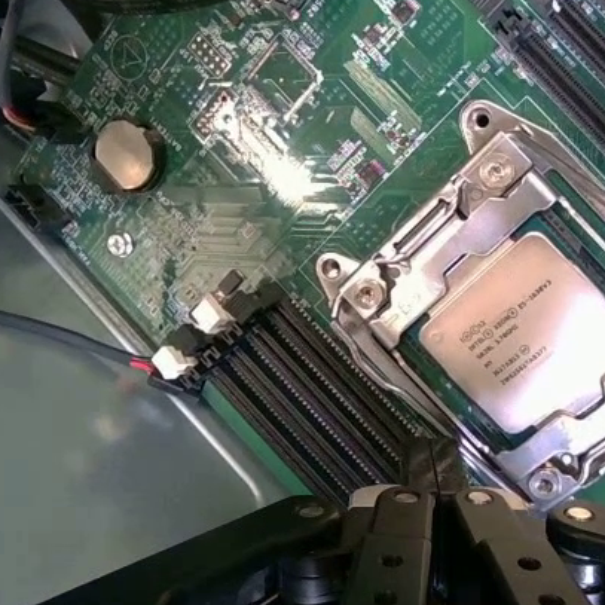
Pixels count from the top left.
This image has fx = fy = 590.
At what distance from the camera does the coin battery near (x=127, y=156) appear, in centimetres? roughly 16.9 centimetres
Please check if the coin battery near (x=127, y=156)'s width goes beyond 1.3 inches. no
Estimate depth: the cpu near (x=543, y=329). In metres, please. roughly 0.145 metres
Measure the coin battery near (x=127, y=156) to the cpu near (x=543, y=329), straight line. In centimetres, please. roughly 12.6 centimetres
